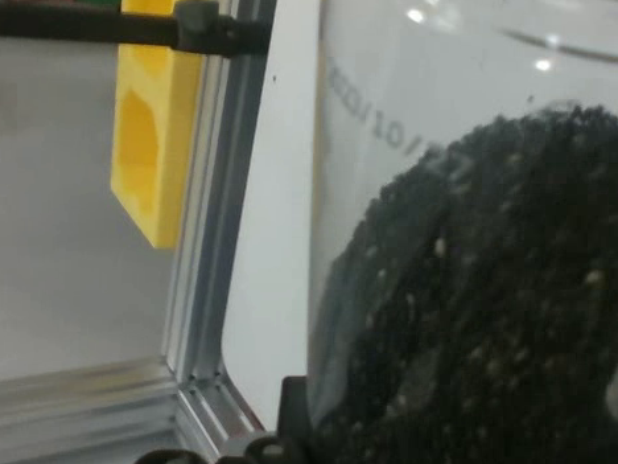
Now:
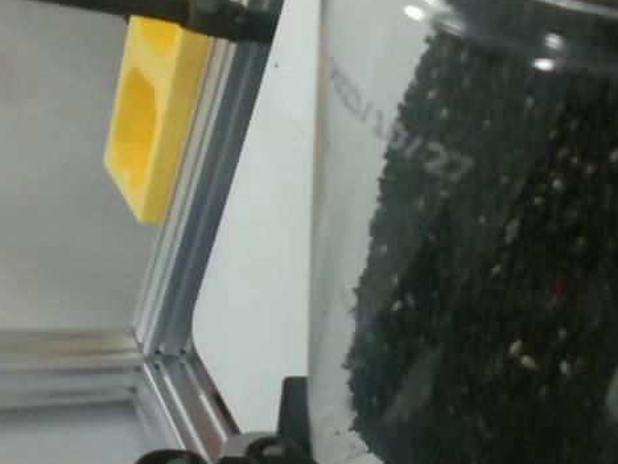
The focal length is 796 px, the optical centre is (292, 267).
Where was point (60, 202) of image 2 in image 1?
[73, 233]
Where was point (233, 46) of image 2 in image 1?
[226, 62]
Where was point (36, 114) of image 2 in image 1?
[39, 145]
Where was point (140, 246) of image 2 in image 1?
[159, 267]
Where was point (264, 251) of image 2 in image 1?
[286, 271]
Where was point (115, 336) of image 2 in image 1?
[146, 366]
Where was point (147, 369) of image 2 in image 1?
[183, 396]
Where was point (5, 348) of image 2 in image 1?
[37, 393]
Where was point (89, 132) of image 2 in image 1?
[94, 157]
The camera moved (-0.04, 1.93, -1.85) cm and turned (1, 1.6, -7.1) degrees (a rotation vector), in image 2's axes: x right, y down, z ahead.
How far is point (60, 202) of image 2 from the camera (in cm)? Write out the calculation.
Same point in image 1: (73, 233)
Lens distortion: small
With the camera's turn undone = (73, 233) rotated by (-1, -1.6, 7.1) degrees = (54, 218)
Parallax in y = 218 - 202 = 16 px
Pixels from centre = 218 - 267 = -49 px
Depth = (focal length × move down - pixels from centre × move ahead) / parallax = (796 × 1.93 - (-49) × (-1.85)) / 16 = (1536.28 - 90.65) / 16 = 1445.63 / 16 = 90.4 cm
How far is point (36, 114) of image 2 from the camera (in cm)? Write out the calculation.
Same point in image 1: (39, 145)
Lens distortion: small
With the camera's turn undone = (39, 145) rotated by (-1, -1.6, 7.1) degrees = (31, 126)
Parallax in y = 126 - 114 = 12 px
Pixels from centre = 126 - 267 = -141 px
Depth = (focal length × move down - pixels from centre × move ahead) / parallax = (796 × 1.93 - (-141) × (-1.85)) / 12 = (1536.28 - 260.85) / 12 = 1275.43 / 12 = 106.3 cm
